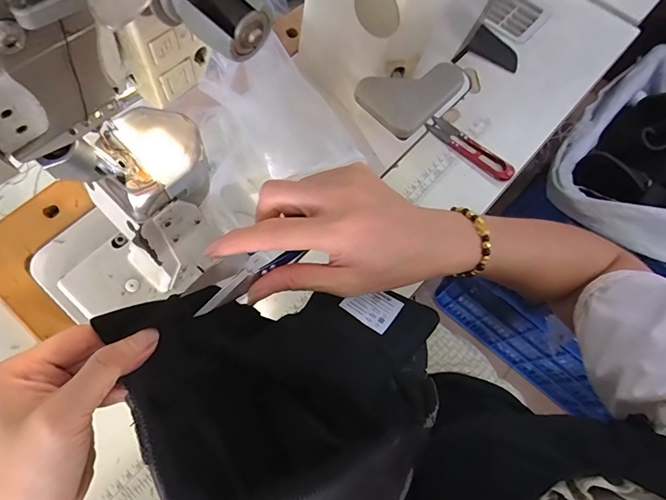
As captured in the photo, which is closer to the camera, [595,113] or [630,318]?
[630,318]

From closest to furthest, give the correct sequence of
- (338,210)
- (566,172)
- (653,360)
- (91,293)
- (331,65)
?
(338,210) → (653,360) → (91,293) → (331,65) → (566,172)

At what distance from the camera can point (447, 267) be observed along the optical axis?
259 millimetres

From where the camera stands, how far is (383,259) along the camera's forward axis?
226 mm

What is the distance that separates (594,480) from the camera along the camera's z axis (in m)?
0.211

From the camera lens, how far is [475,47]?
554 mm

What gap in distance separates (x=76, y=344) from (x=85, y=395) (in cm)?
3.5

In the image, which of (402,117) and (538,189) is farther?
(538,189)

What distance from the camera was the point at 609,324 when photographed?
29.5 cm

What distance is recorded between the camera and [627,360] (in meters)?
0.267

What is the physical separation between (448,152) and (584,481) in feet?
1.137

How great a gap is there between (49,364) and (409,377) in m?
0.224

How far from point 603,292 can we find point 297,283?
0.801ft

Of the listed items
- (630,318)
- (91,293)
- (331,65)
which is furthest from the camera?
(331,65)

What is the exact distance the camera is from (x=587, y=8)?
57.1 cm

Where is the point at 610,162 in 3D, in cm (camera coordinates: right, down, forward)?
(37.4, -11.8, 55.2)

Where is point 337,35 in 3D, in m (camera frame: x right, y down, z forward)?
(0.004, -0.213, 0.397)

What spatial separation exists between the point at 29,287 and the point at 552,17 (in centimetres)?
77.3

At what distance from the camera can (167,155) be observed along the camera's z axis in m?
0.236

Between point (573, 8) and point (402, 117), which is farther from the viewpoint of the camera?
point (573, 8)

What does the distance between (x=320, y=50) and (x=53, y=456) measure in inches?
16.25

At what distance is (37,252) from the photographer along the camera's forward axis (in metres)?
0.370

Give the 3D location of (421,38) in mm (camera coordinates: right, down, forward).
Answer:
(79, -191, 364)
